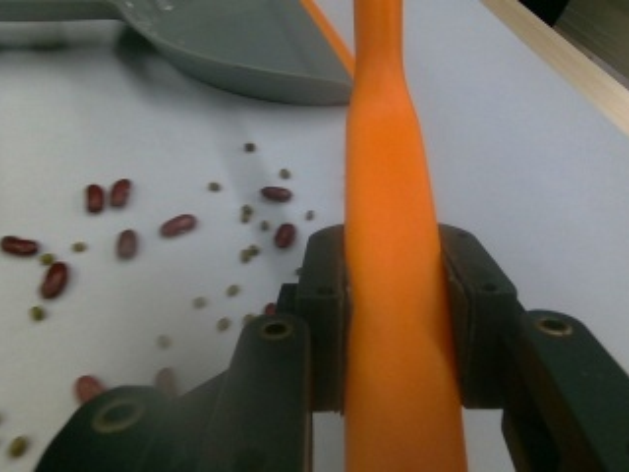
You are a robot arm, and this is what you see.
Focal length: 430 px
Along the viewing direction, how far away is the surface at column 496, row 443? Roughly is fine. 6 inches
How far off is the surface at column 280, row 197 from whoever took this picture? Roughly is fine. 9 inches
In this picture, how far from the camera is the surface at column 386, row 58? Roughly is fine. 4 inches
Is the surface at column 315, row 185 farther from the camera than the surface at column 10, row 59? Nope
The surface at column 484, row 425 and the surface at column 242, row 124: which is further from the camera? The surface at column 242, row 124
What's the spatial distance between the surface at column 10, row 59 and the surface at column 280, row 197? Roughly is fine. 7 inches
